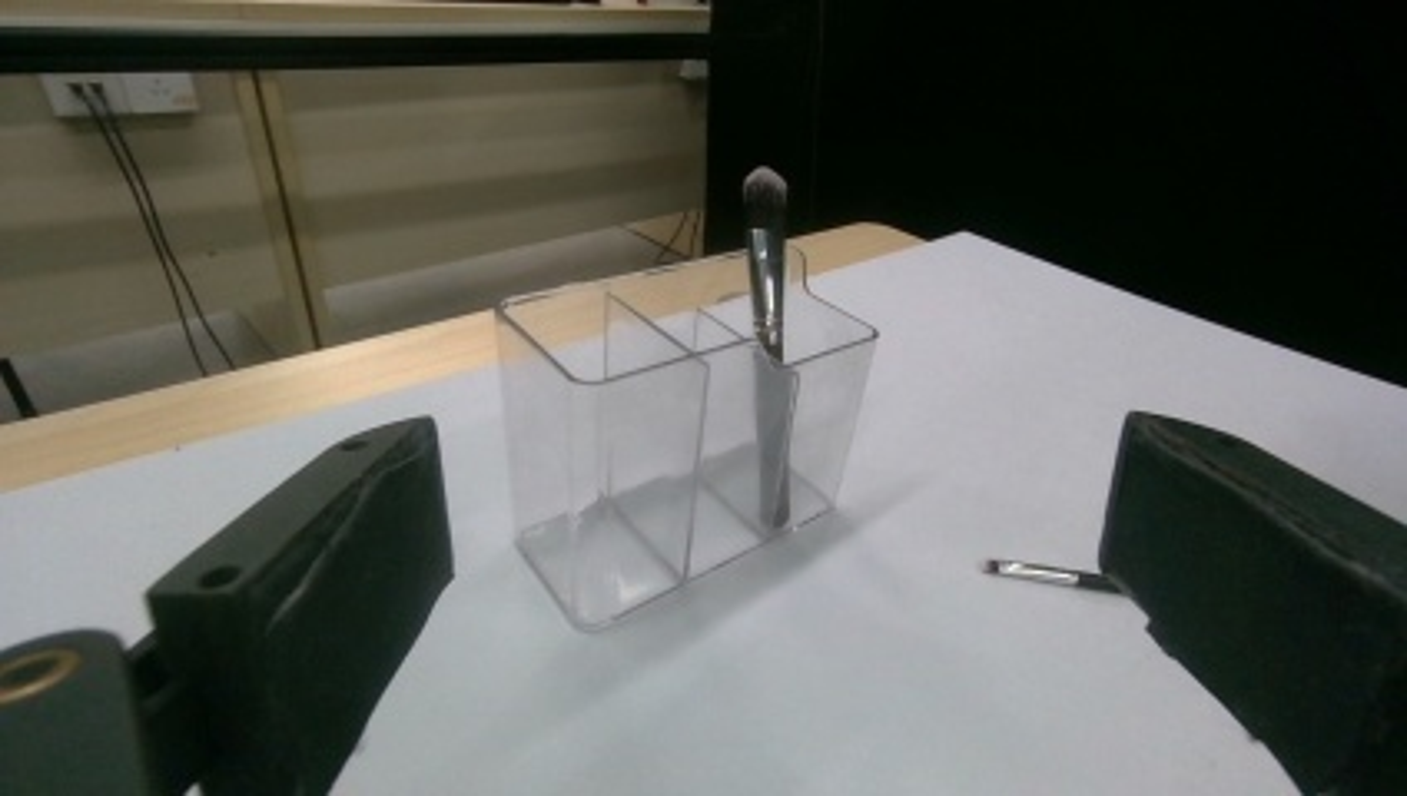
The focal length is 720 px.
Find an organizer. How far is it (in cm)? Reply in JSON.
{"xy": [691, 449], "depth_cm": 23.1}
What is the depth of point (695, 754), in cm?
21.3
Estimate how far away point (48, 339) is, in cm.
109.9
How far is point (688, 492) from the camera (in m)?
0.24
